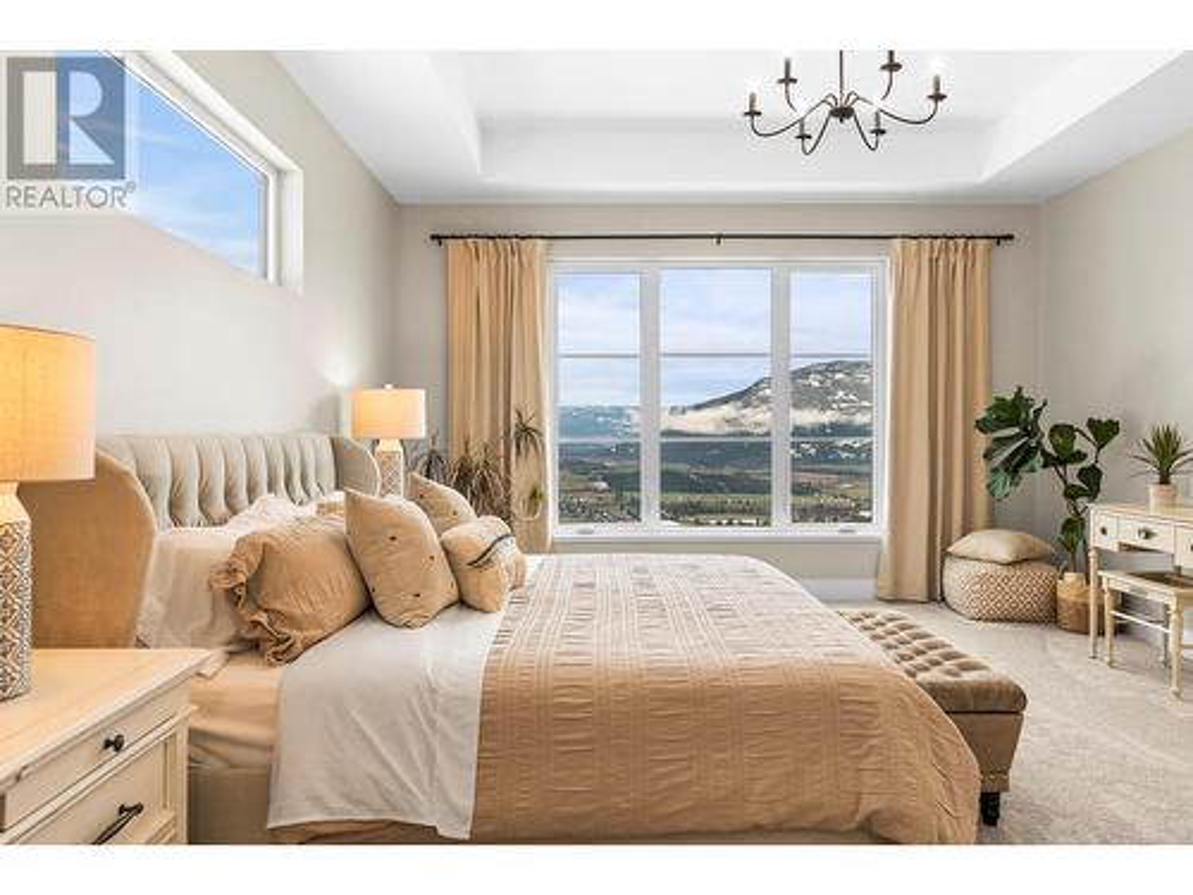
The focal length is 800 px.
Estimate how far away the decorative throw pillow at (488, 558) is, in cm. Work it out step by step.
Edge pixels: (472, 519), (502, 608)
True span ≈ 28.8 cm
Span in the image = √((502 - 472)² + (608 - 519)²) = 94 px
Depth = focal length · true span / span in the image = 800 · 28.8 / 94 = 245.1 cm
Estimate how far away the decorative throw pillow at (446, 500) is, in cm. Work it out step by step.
Edge pixels: (412, 472), (457, 526)
True span ≈ 26.1 cm
Span in the image = √((457 - 412)² + (526 - 472)²) = 70 px
Depth = focal length · true span / span in the image = 800 · 26.1 / 70 = 298.3 cm
